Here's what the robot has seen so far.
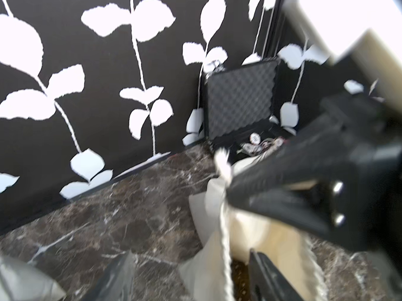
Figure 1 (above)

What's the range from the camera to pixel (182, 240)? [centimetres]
45.9 cm

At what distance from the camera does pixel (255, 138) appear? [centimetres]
72.4 cm

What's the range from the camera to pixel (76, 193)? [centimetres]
54.5 cm

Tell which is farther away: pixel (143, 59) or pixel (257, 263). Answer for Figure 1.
Pixel (143, 59)

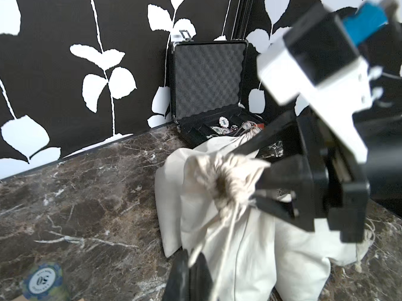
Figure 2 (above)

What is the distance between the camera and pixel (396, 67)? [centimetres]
49.3 cm

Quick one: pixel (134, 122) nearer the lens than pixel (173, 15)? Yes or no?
No

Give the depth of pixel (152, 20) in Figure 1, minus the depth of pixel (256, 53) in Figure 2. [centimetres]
-27.1 cm

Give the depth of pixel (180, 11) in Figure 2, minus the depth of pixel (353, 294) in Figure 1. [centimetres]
12.2 cm

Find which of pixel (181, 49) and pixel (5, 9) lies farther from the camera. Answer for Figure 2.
Pixel (181, 49)

